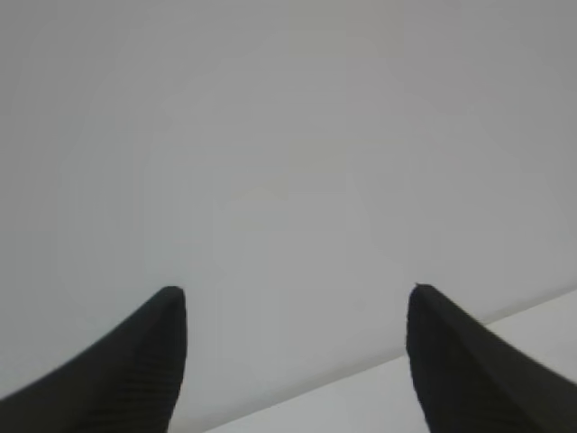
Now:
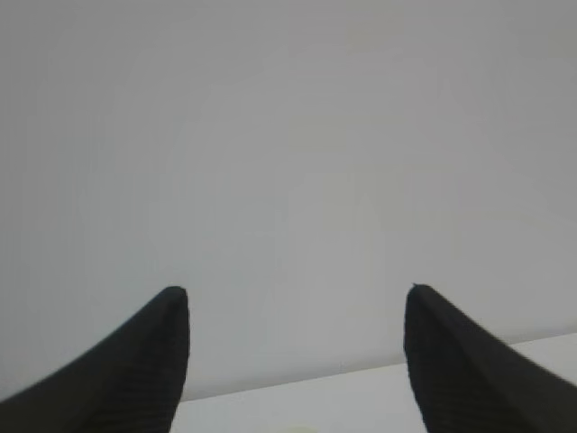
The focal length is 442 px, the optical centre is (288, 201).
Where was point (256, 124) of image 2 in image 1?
[108, 101]
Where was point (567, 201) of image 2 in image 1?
[491, 173]
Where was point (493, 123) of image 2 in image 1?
[405, 87]
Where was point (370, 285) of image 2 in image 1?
[286, 298]
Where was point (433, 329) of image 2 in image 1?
on the gripper
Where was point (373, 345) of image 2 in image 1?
[299, 370]
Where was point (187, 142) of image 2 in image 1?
[7, 131]
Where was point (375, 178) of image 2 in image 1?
[277, 163]
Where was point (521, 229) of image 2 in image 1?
[447, 210]
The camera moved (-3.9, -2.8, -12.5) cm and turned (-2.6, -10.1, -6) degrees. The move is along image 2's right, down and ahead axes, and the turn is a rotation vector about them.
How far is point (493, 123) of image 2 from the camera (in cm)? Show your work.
In image 1: (405, 87)
Lens distortion: small
With the camera's turn undone = (405, 87) rotated by (2.6, 10.1, 6) degrees = (509, 75)
Disparity in y = 75 − 123 = -48 px
Pixels from centre = 75 − 201 = -126 px
Depth = (focal length × move down − pixels from centre × move ahead) / disparity = (442 × (-2.8) − (-126) × (-12.5)) / (-48) = (-1237.6 − 1575) / (-48) = -2812.6 / (-48) = 58.6 cm
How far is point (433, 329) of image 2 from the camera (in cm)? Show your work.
In image 1: it moves with the camera, so can't triangulate
Depth by eye ≈ 10.0 cm
